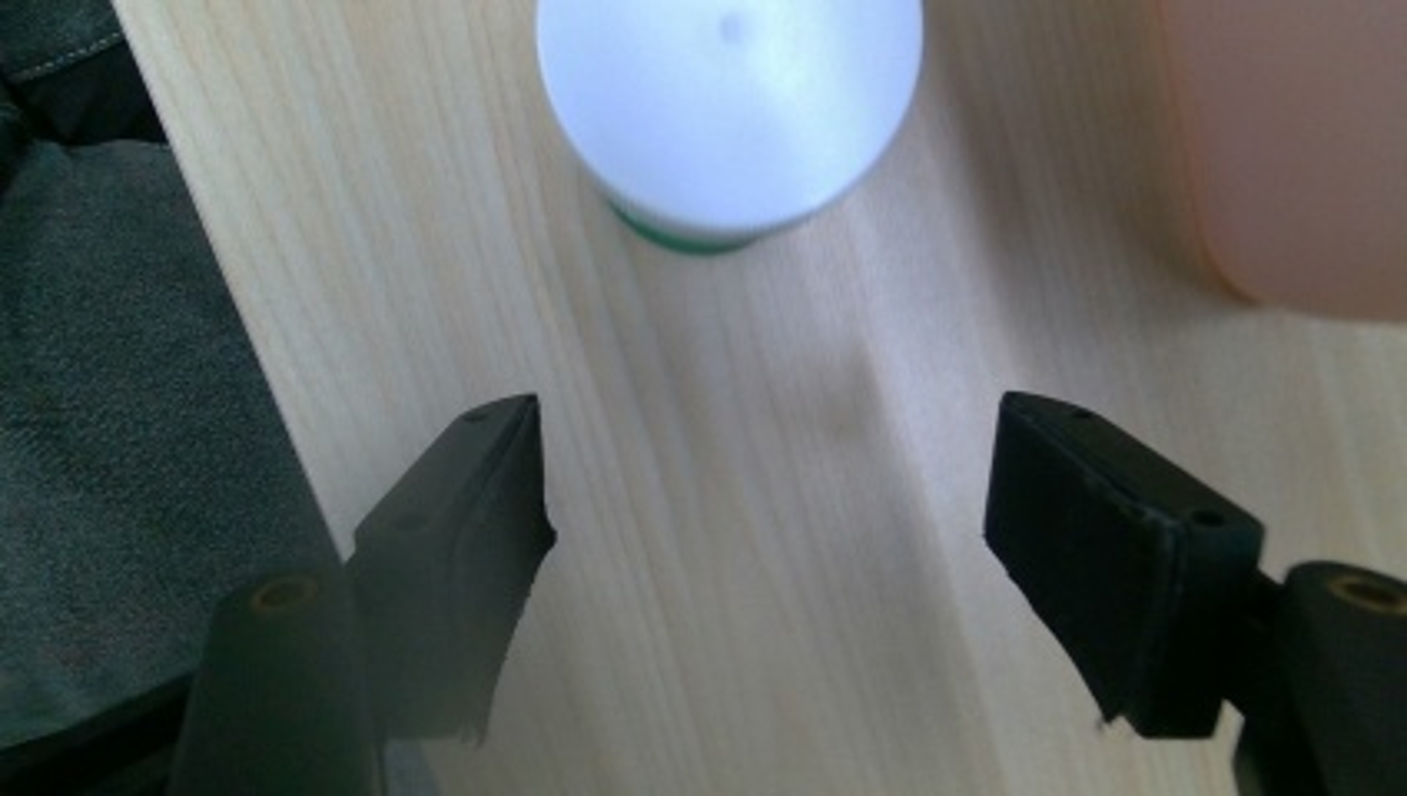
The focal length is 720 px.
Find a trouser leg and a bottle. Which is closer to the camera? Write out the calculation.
Trouser leg: pixel (104, 412), depth ≈ 19.0 cm
Bottle: pixel (731, 111), depth ≈ 7.2 cm
Compare the depths: 7.2 < 19.0
Closer to the camera: bottle
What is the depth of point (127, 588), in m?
0.20
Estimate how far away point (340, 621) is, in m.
0.06
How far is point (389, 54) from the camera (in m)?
0.12
